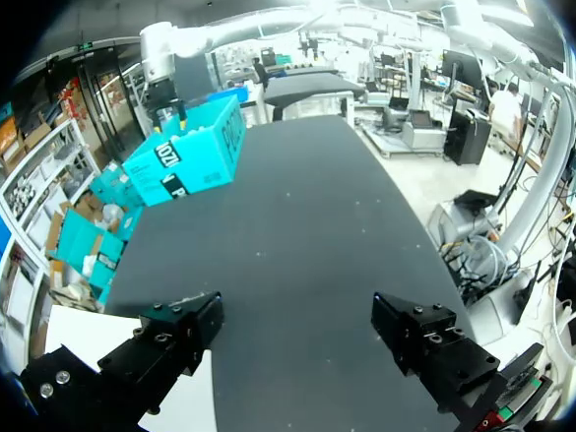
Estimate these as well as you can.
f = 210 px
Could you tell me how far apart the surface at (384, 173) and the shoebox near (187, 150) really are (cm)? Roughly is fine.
46
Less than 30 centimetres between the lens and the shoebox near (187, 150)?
Nope.
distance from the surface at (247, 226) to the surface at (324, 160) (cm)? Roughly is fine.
27
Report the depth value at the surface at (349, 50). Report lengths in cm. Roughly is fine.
351
